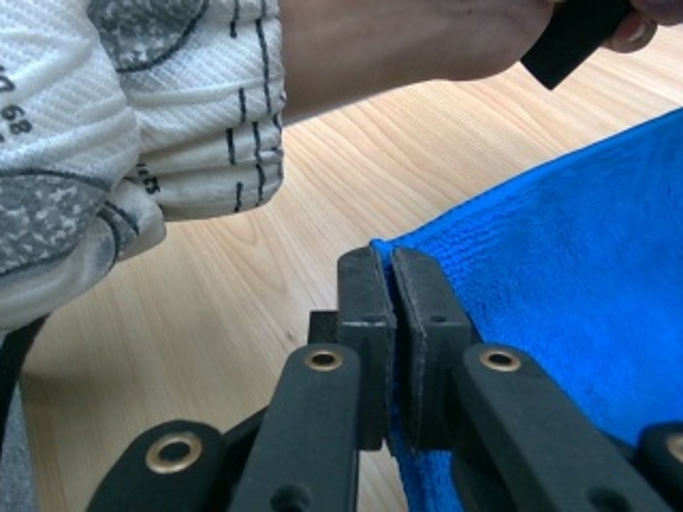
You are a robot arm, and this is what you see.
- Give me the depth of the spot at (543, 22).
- Roughly 6.5 in.
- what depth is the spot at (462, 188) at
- Roughly 11.6 in.
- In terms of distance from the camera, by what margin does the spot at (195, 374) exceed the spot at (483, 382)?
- Roughly 5.9 in.
